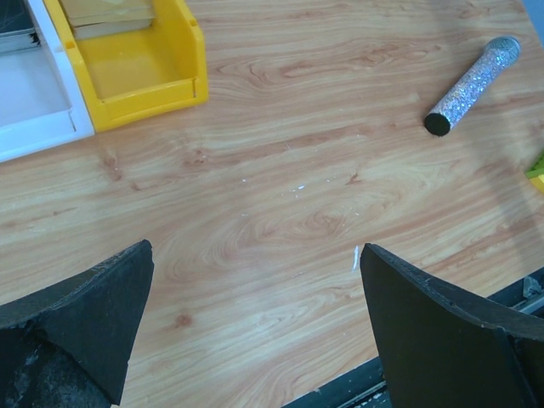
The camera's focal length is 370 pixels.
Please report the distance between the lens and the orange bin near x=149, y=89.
0.352 m
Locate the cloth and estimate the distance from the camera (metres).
The camera can't see the cloth from here.
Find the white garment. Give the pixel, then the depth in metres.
There isn't a white garment in this view.
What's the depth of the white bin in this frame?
0.309 m
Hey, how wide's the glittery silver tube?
0.039 m
